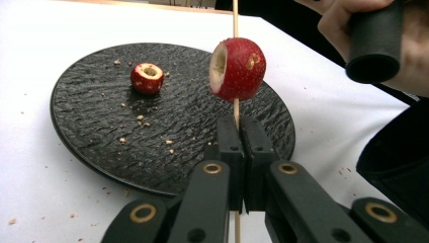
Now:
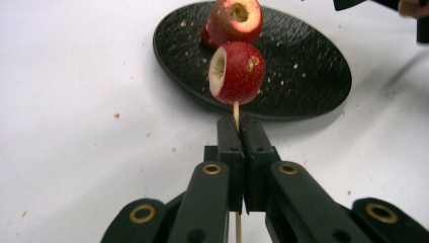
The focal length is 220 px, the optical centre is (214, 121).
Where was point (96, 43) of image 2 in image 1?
[6, 67]
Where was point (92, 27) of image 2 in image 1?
[14, 50]
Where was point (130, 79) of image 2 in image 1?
[18, 114]
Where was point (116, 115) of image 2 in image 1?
out of view
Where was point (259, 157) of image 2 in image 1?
on the gripper
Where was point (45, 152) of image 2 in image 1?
out of view
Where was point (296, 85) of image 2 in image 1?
hidden
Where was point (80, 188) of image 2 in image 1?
out of view
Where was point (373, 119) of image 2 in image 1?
hidden
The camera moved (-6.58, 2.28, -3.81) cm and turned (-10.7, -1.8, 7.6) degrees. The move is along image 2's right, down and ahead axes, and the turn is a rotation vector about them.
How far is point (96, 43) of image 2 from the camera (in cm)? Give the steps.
Same point in image 1: (6, 67)
Lens distortion: small
Without the rotation = (6, 67) rotated by (10.7, 1.8, -7.6) degrees = (0, 52)
Parallax in x = 0 - 96 = -96 px
Pixels from centre = 0 - 214 = -214 px
Depth = (focal length × move right - pixels from centre × move ahead) / parallax = (220 × (-6.58) - (-214) × (-3.81)) / (-96) = (-1447.6 - 815.34) / (-96) = -2262.94 / (-96) = 23.6 cm
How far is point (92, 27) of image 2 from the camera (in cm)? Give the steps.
Same point in image 1: (14, 50)
Lens distortion: small
Without the rotation = (14, 50) rotated by (10.7, 1.8, -7.6) degrees = (3, 33)
Parallax in x = 3 - 92 = -89 px
Pixels from centre = 3 - 214 = -211 px
Depth = (focal length × move right - pixels from centre × move ahead) / parallax = (220 × (-6.58) - (-211) × (-3.81)) / (-89) = (-1447.6 - 803.91) / (-89) = -2251.51 / (-89) = 25.3 cm
